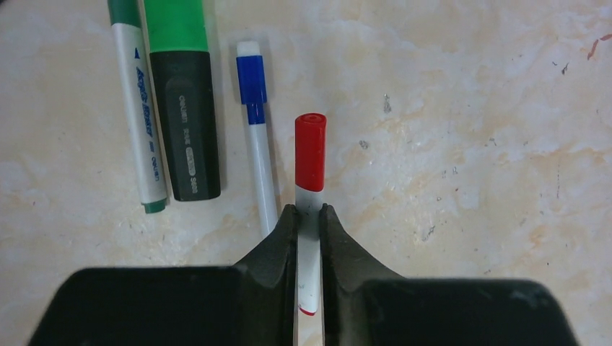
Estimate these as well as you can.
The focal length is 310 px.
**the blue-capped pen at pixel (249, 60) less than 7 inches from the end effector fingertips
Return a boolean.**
true

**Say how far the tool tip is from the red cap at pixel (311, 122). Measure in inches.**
approx. 2.1 inches

